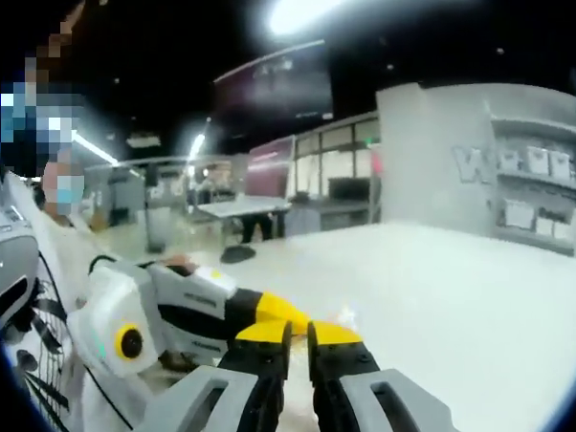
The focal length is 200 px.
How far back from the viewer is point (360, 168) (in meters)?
3.74

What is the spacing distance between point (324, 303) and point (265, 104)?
2.333ft

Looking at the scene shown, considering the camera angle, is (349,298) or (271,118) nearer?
(349,298)

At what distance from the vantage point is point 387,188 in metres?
2.69

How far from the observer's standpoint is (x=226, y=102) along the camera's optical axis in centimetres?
78.5

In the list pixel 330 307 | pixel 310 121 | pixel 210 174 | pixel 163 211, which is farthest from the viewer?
pixel 210 174

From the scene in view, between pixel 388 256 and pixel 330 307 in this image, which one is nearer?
pixel 330 307

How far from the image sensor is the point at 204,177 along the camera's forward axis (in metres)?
4.62

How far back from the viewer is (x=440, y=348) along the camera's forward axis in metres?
0.16

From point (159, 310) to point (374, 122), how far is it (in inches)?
161.89

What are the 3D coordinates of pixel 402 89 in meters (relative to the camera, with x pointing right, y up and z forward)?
(1.705, 1.965, 2.269)

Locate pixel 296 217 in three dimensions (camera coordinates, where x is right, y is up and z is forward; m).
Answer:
(0.108, -0.019, 2.671)

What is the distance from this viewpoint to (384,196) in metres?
2.74

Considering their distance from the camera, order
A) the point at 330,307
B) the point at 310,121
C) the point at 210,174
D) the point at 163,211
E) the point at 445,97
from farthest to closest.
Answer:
the point at 210,174 → the point at 163,211 → the point at 445,97 → the point at 310,121 → the point at 330,307

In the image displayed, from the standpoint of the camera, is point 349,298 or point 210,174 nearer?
point 349,298

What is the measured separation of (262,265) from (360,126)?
13.039 ft

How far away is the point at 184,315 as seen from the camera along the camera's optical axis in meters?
0.12

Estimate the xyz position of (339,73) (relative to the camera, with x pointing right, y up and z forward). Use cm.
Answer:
(76.8, 224.1, 250.0)

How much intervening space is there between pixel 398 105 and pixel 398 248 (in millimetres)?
2810

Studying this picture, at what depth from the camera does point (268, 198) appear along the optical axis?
0.78 meters

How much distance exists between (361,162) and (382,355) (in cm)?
397.0

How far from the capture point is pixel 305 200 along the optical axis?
2.83 m

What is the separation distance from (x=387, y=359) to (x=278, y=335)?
0.19 m
